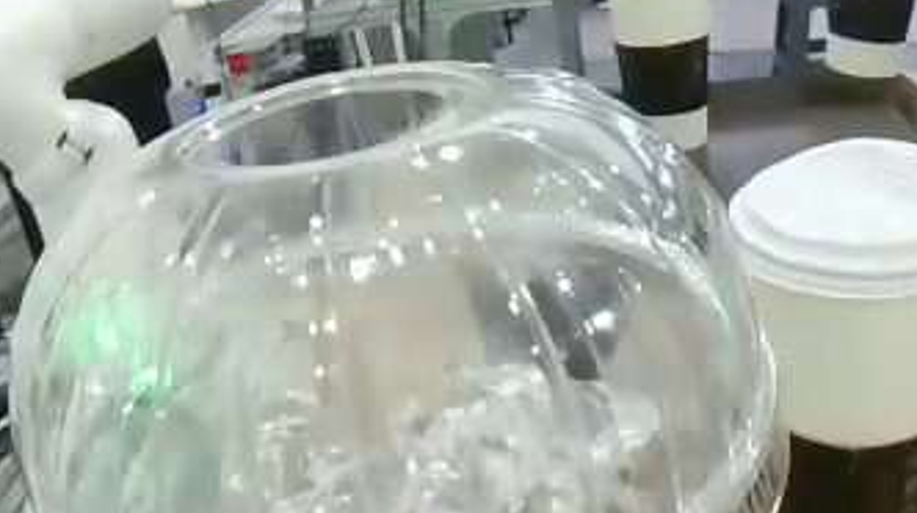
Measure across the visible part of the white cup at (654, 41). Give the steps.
Real span ≈ 7.3 cm
Edges: (614, 41), (708, 41)
Span in the image = 708 − 614 = 94 px
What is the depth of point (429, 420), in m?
0.10
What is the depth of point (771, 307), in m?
0.31
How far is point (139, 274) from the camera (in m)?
0.10
